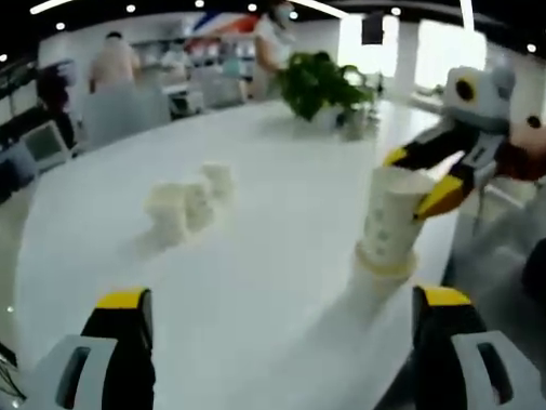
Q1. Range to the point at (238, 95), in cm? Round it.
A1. approx. 260 cm

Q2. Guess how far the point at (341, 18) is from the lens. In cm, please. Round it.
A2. approx. 446 cm

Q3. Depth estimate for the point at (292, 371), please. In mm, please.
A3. approx. 205 mm

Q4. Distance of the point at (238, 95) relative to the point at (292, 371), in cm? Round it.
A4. approx. 288 cm

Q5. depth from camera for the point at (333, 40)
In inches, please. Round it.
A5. approx. 194 in

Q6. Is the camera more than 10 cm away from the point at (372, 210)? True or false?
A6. true

